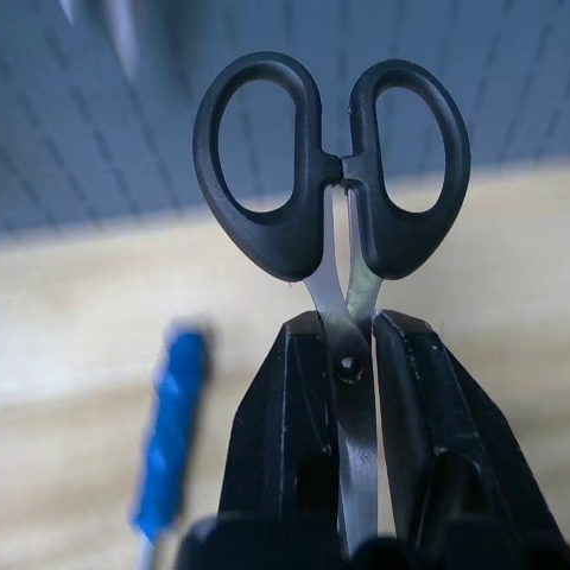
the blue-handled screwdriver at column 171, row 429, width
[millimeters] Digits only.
19
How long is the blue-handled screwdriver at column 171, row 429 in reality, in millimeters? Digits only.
94
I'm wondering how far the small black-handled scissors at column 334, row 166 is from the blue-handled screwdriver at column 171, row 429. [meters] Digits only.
0.150
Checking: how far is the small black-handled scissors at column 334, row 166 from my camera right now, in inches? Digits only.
3.6
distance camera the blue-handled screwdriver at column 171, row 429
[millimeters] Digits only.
199
